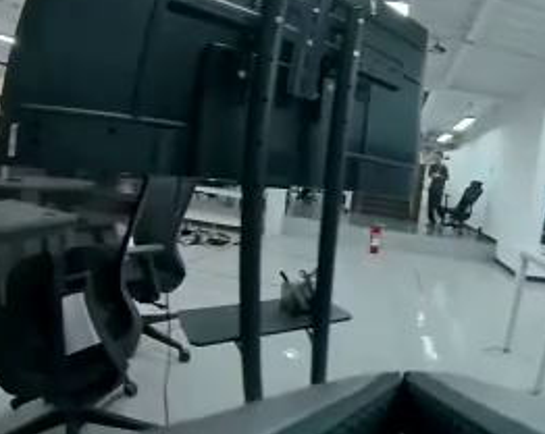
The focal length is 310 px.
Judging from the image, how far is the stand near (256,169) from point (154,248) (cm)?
~100.5 cm
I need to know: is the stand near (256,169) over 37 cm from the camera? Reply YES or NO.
YES
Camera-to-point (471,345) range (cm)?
~168.1 cm
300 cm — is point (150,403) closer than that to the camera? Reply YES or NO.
YES
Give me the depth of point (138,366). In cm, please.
~157.7 cm
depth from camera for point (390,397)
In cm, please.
~9.1 cm
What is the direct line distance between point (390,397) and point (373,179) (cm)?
~89.4 cm
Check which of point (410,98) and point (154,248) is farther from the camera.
Point (154,248)
